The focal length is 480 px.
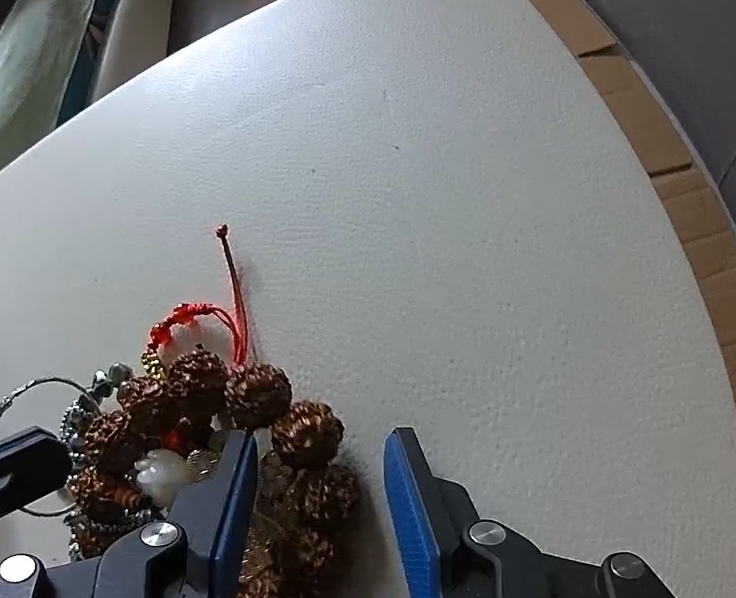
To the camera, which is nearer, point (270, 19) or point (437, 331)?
point (437, 331)

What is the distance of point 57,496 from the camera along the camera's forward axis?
15.3 cm

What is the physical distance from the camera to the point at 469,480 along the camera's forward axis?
0.12m

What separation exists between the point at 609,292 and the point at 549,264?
1.9 centimetres

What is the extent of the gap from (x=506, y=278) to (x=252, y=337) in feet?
0.26

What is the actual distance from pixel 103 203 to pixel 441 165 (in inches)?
6.14

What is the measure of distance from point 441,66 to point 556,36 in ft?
0.15

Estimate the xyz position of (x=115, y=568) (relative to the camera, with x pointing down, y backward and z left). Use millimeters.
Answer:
(42, -59, 39)

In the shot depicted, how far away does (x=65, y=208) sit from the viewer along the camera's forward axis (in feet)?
0.69

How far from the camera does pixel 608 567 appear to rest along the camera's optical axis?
0.07 m

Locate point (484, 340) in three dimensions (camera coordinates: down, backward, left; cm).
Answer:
(1.1, -12.6, -3.1)

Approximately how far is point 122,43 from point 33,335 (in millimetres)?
713

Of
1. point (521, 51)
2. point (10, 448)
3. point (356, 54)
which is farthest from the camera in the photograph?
point (356, 54)

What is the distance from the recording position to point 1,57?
409 mm

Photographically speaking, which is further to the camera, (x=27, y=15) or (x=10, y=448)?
(x=27, y=15)

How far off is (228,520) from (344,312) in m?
0.07

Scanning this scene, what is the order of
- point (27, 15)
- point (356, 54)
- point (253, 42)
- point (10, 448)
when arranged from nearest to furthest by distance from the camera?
1. point (10, 448)
2. point (356, 54)
3. point (253, 42)
4. point (27, 15)

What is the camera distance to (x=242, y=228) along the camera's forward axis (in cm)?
16.6

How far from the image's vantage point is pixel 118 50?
64.7 cm

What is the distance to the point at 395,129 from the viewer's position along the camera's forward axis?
0.16 m

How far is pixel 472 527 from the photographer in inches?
3.04

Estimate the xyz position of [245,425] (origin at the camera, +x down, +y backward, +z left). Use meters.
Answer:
(0.033, -0.118, 0.031)

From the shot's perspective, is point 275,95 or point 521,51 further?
point 275,95
